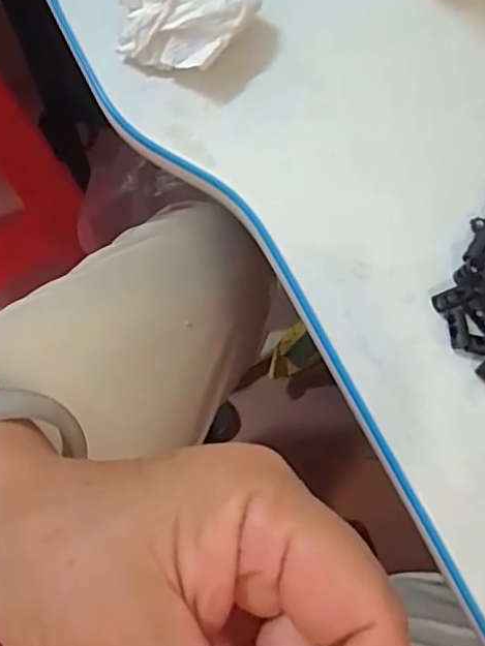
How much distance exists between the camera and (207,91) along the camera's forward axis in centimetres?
33.3

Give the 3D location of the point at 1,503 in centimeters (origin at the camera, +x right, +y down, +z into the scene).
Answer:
(-6.2, 4.6, 15.8)

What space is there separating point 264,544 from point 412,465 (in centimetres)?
16.7

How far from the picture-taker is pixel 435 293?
0.998ft

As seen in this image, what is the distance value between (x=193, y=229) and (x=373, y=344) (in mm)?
205

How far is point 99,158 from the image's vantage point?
0.830m

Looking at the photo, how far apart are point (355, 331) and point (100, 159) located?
62.5 cm

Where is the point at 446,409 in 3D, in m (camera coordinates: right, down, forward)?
(0.095, 0.040, 0.291)

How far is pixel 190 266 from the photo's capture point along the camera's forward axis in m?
0.449

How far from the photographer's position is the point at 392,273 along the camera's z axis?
1.011ft

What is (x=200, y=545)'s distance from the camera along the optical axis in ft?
0.450

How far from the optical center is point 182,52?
32.0cm

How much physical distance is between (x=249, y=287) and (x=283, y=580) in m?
0.312

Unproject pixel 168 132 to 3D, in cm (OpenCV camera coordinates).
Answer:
(-4.0, -10.1, 32.6)

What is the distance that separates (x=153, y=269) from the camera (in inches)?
17.77

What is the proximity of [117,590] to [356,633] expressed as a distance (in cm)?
5.1

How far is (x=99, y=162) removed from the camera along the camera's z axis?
2.721 feet
